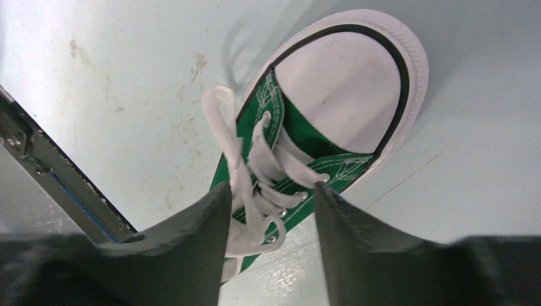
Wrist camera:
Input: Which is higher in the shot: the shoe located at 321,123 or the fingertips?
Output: the shoe located at 321,123
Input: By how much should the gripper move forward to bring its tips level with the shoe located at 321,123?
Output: 21 millimetres
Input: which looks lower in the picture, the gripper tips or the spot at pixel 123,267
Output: the spot at pixel 123,267
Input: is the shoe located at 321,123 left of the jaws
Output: nope
